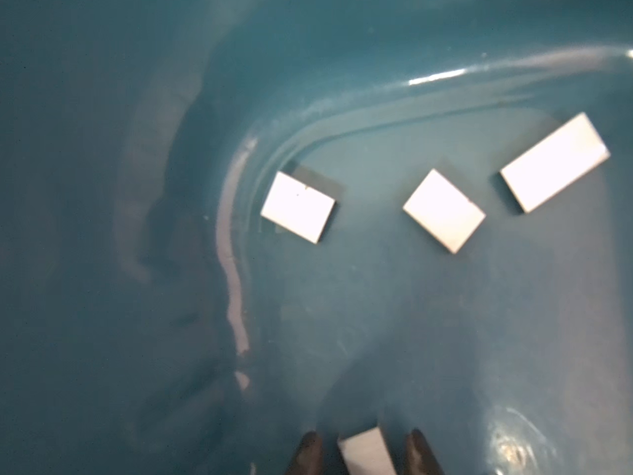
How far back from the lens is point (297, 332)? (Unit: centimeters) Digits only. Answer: 9.9
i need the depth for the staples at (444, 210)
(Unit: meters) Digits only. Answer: 0.084
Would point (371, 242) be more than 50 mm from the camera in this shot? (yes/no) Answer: Yes.
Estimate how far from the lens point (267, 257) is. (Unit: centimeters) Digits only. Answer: 10.1
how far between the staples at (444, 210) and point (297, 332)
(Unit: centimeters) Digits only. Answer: 5.3
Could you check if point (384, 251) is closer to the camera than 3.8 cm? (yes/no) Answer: No.
